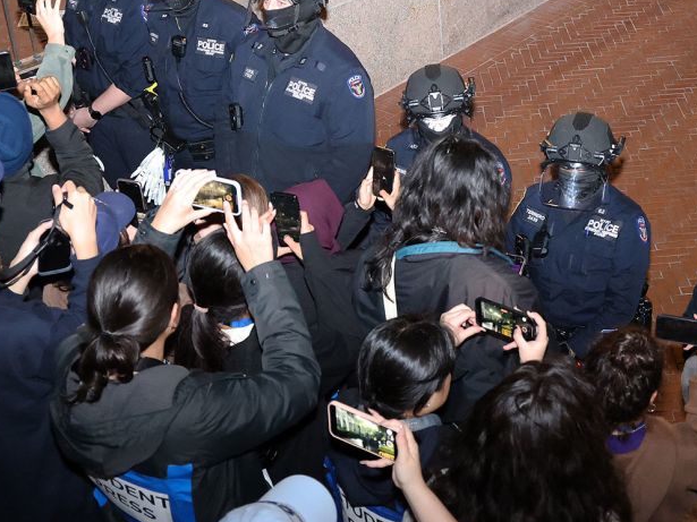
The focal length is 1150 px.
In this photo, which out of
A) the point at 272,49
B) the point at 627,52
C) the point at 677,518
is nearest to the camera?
the point at 677,518

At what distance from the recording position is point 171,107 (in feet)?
23.7

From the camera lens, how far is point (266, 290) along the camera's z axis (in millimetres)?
3565

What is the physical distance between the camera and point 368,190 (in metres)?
5.24

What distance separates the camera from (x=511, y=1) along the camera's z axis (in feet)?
38.1

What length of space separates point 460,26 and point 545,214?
5946 millimetres

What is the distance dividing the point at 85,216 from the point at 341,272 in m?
1.28

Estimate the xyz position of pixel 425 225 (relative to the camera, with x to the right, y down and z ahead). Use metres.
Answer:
(0.30, -0.14, 4.58)

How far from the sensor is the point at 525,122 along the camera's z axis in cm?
991

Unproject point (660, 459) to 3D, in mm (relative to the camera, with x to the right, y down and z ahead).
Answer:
(1034, 660, 3852)

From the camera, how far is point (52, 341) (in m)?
3.64

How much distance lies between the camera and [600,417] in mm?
3358

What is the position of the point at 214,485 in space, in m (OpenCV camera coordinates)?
(-0.41, 0.69, 3.50)

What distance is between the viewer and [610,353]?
3.85 metres

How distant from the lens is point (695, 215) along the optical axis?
28.0ft

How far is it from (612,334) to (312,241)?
3.65ft

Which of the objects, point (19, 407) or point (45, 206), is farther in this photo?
point (45, 206)

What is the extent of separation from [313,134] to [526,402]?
135 inches

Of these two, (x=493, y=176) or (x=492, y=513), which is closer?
(x=492, y=513)

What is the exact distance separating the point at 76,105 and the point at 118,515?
4455 mm

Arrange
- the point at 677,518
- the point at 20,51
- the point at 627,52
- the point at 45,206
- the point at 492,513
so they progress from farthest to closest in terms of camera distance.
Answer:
the point at 627,52
the point at 20,51
the point at 45,206
the point at 677,518
the point at 492,513

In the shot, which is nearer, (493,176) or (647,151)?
(493,176)

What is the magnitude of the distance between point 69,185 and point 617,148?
2.74 meters
